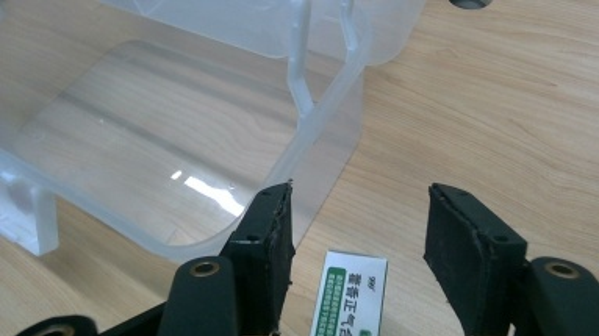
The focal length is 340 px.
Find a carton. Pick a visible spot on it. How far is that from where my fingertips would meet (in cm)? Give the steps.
Where the fingertips would meet: at (357, 207), depth ≈ 11.2 cm
Carton: at (349, 313), depth ≈ 13.9 cm
Ahead = object depth - fingertip depth = 13.9 - 11.2 = 2.7 cm
Right of the fingertips ≈ -0.1 cm
Down from the fingertips ≈ 4.5 cm
Total distance = √(ahead² + right² + down²) = √(2.7² + (-0.1)² + 4.5²) = 5.2 cm
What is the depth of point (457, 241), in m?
0.08
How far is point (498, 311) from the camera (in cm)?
7.3
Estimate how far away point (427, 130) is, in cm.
29.5
